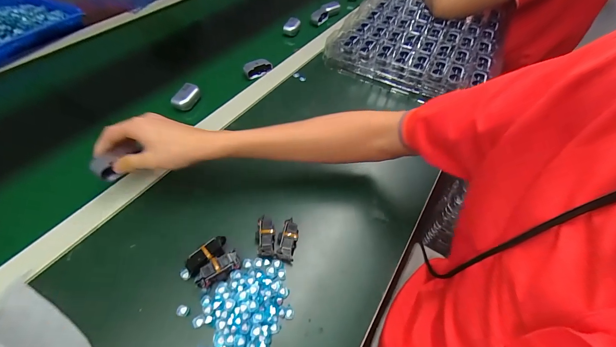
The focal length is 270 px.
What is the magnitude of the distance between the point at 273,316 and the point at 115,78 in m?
0.718

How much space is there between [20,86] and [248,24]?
665 mm

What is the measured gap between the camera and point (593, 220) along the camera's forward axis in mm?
168

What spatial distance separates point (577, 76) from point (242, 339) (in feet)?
1.206

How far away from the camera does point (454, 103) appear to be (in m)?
0.279

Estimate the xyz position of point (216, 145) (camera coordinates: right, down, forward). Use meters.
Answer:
(-0.112, -0.035, 0.337)

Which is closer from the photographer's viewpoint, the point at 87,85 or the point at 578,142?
the point at 578,142

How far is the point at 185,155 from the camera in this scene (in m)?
0.331

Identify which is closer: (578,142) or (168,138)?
(578,142)

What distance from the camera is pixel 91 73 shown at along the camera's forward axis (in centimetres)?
66.0

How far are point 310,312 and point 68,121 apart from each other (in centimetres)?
72.0

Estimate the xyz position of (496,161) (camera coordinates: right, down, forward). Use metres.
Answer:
(0.170, -0.011, 0.248)

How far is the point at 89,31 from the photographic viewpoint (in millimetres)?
628

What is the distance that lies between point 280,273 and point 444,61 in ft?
1.729

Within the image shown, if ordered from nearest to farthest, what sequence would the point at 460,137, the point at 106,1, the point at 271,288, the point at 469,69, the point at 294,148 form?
the point at 460,137, the point at 271,288, the point at 294,148, the point at 469,69, the point at 106,1

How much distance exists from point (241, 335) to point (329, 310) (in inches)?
13.34

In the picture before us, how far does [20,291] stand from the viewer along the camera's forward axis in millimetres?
293

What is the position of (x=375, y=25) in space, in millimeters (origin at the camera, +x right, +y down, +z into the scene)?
(158, -345, 640)

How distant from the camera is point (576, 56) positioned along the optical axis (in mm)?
208

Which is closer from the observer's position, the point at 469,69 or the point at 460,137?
the point at 460,137

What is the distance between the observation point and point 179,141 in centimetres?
32.8

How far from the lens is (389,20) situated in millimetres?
663

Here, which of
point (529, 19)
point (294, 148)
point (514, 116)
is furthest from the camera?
point (529, 19)
